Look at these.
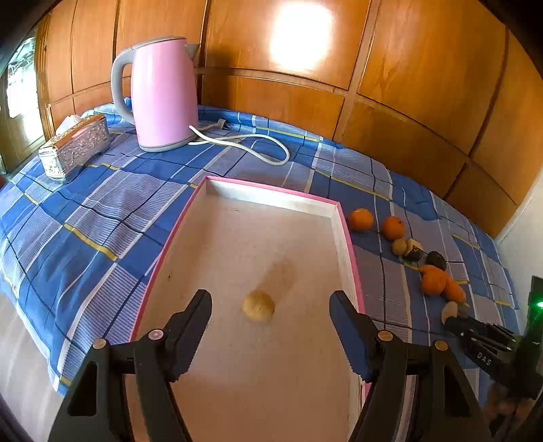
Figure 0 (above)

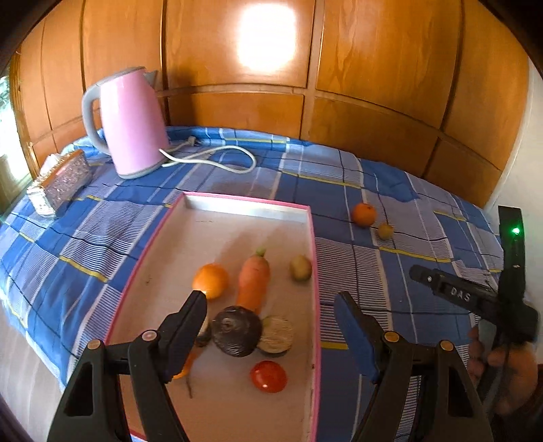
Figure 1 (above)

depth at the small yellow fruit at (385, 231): 292 mm.
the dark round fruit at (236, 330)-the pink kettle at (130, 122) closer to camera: The dark round fruit.
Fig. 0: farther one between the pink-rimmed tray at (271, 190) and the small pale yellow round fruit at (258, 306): The pink-rimmed tray.
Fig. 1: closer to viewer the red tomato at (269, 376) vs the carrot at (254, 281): The red tomato.
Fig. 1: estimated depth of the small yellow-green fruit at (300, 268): 225 mm.
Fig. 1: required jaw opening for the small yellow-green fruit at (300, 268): 25 mm.
